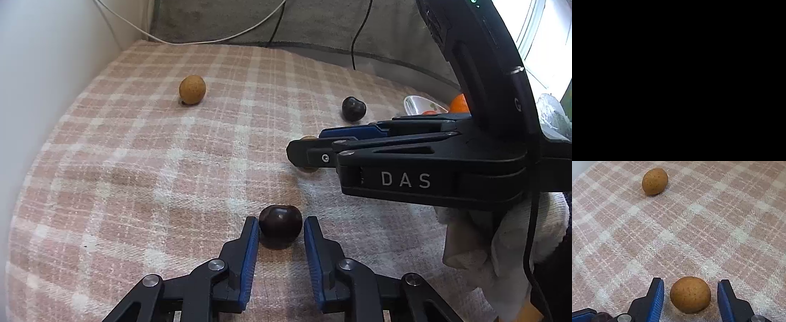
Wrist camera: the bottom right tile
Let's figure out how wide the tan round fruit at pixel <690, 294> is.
The tan round fruit at pixel <690, 294> has a width of 2.8 centimetres.
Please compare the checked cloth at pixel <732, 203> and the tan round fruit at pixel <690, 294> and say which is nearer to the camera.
Between the tan round fruit at pixel <690, 294> and the checked cloth at pixel <732, 203>, the nearer to the camera turns out to be the tan round fruit.
